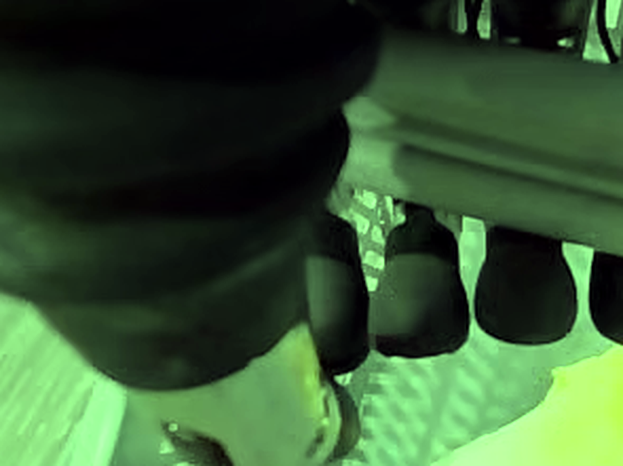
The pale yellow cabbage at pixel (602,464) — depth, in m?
approx. 0.277 metres

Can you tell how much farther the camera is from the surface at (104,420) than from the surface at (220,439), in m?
approx. 0.128 metres

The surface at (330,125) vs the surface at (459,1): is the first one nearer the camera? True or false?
true

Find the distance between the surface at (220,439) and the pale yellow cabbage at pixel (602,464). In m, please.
approx. 0.261 metres

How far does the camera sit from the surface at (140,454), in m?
approx. 0.214 metres

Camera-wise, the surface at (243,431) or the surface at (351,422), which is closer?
the surface at (243,431)

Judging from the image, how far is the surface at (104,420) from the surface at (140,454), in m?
approx. 0.018 metres

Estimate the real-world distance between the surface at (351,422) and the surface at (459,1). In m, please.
approx. 0.067 metres

